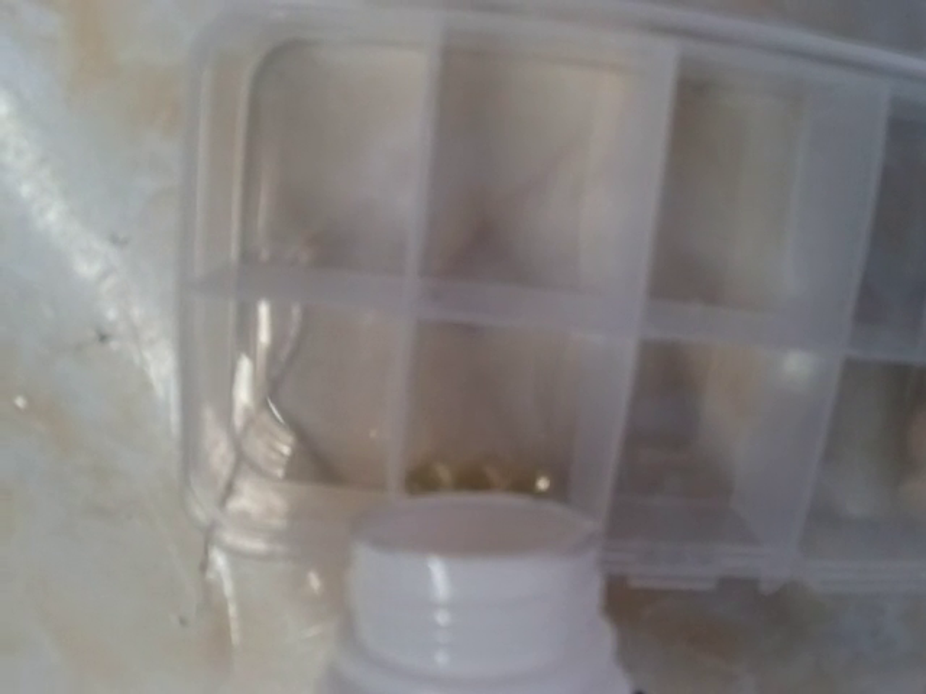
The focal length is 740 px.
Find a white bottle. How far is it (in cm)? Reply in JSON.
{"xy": [473, 589], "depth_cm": 7.0}
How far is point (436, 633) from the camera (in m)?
0.071
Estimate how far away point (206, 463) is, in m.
0.104
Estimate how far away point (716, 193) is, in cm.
9.6
